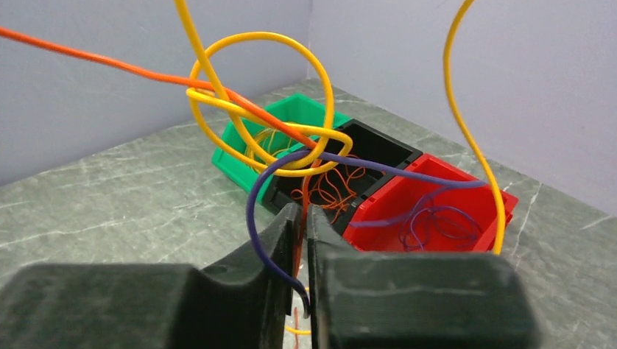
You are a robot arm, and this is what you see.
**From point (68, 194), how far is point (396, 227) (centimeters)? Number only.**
47.0

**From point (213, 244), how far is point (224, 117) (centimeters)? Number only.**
32.1

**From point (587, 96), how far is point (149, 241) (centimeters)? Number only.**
59.5

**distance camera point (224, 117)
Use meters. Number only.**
0.643

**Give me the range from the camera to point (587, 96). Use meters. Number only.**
0.407

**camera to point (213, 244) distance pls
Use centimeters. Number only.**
39.8

